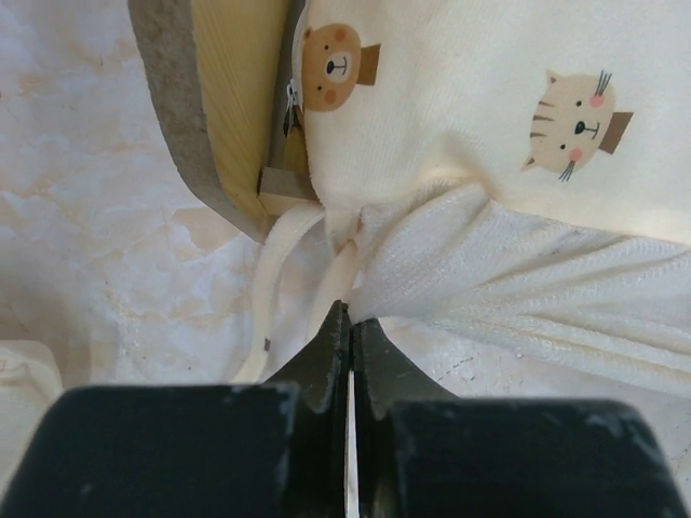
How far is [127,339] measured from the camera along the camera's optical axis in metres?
0.232

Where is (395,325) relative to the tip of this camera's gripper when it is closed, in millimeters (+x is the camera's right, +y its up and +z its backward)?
(25, -20, -100)

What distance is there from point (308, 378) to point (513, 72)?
10.1cm

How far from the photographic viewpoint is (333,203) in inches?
5.46

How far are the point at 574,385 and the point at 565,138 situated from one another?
19.2 centimetres

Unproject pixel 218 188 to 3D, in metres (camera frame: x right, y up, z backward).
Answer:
(-0.032, 0.017, -0.101)

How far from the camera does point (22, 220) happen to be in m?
0.228

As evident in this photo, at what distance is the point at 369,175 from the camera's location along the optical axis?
132mm

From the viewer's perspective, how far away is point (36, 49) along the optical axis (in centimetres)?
23.2

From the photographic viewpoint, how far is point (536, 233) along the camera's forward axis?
14.0 cm

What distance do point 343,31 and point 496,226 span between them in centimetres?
7.6

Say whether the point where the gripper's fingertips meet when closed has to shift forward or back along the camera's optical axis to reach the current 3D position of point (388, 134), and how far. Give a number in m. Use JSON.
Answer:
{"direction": "back", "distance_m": 0.022}

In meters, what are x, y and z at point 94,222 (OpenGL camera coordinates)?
(-0.142, 0.020, -0.232)

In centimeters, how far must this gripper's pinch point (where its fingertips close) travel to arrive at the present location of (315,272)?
9.9

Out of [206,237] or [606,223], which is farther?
[206,237]

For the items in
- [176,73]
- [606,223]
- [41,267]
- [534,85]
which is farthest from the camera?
[41,267]

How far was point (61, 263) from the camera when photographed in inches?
9.02

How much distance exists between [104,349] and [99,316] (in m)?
0.018

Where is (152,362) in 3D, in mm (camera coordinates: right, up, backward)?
(-110, -57, -233)

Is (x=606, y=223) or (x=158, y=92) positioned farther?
(x=606, y=223)

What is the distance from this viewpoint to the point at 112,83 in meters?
0.236

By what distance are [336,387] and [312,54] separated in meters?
0.098

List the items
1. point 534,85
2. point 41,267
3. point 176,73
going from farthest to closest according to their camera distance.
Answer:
1. point 41,267
2. point 534,85
3. point 176,73

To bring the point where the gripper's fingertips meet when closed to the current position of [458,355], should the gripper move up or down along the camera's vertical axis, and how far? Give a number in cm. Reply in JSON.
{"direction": "down", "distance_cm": 3.9}

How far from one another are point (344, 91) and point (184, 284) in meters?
0.157

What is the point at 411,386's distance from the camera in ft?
0.264

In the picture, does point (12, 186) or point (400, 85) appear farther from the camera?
point (12, 186)
